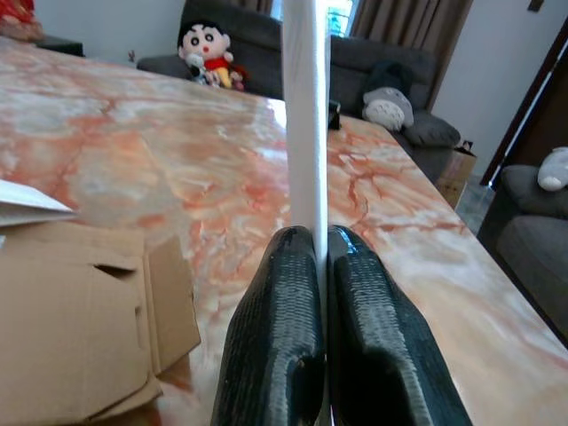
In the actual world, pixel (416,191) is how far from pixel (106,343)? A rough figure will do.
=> 46 cm
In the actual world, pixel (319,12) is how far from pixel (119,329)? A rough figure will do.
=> 19 cm
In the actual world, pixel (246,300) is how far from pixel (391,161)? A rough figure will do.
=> 61 cm
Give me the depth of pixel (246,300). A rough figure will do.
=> 7 cm
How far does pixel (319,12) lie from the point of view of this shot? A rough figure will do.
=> 8 cm
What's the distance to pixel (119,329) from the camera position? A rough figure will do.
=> 20 cm
